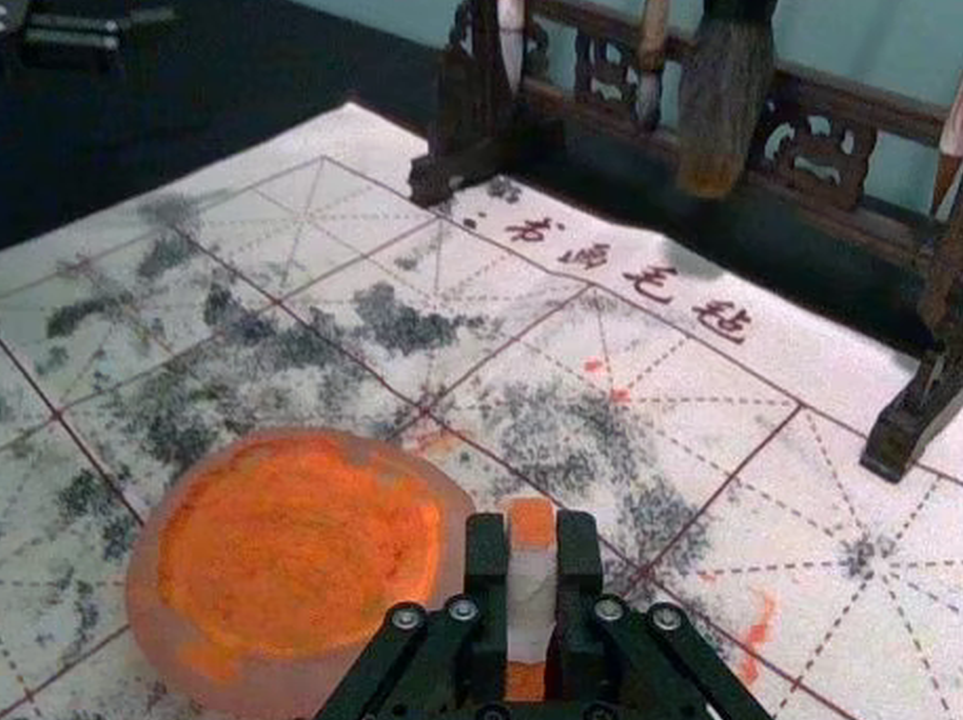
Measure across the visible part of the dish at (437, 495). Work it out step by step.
Actual size ≈ 9.1 cm
Opposite edges: (158, 670), (414, 455)
Apparent size = sqrt((414 - 158)^2 + (670 - 455)^2) = 334 px
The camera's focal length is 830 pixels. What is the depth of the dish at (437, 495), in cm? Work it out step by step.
Distance from the camera = focal length * actual size / apparent size = 830 * 9.1 / 334 = 22.6 cm
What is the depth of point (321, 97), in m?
0.552
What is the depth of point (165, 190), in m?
0.457
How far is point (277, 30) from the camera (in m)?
0.666
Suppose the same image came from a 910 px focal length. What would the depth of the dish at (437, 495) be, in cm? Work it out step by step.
Distance from the camera = focal length * actual size / apparent size = 910 * 9.1 / 334 = 24.8 cm
